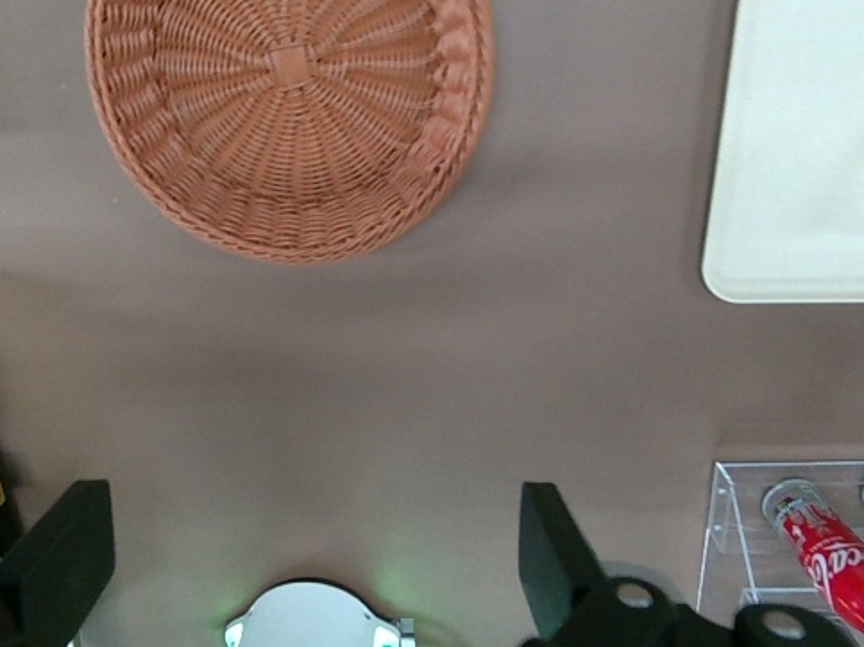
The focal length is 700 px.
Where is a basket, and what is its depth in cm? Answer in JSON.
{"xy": [290, 15], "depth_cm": 51.8}
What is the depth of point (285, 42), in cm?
52.5
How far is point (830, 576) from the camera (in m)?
0.528
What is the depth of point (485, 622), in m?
0.727
